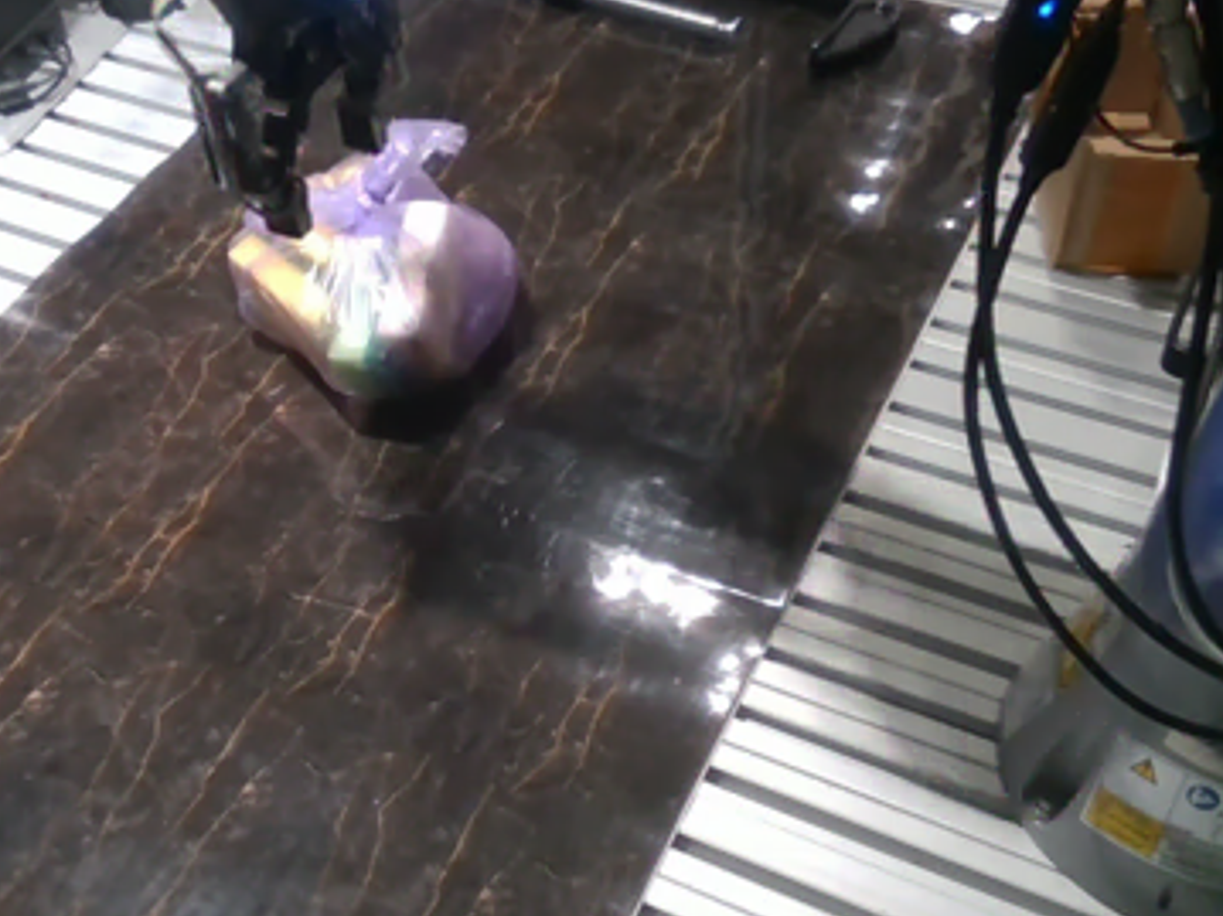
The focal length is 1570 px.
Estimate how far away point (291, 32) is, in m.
0.743
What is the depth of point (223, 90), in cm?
71.7
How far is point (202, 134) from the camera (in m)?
0.742
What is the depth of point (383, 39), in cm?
81.9
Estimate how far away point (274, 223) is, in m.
0.792
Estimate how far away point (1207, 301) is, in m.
0.537
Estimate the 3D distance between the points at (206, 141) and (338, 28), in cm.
8.6
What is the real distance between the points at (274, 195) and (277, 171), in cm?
1.7
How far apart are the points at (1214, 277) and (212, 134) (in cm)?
44.5
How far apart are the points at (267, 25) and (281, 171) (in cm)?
7.6
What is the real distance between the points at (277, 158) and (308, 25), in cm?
6.4
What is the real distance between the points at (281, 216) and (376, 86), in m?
0.093
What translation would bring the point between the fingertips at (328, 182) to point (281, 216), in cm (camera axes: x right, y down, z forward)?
-1.9, 2.5, -4.0
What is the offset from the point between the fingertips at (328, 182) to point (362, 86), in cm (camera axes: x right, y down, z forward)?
1.9, -4.9, -0.7
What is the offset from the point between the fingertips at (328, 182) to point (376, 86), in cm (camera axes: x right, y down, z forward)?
2.6, -4.9, -0.7
